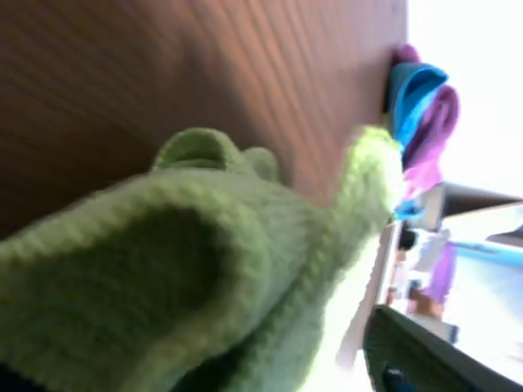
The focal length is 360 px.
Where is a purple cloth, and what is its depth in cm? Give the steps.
Position in the image: (437, 292)
Edge pixels: (432, 298), (455, 252)
Size in the image = √((455 - 432)² + (298 - 252)²) = 51 px
Real size ≈ 23.9 cm
Distance from the camera = focal length · real size / size in the image = 360 · 23.9 / 51 = 168.7 cm
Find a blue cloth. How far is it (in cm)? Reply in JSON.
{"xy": [417, 80], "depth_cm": 44.9}
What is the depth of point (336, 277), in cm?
8.0
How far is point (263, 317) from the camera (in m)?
0.07
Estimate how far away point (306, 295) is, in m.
0.08
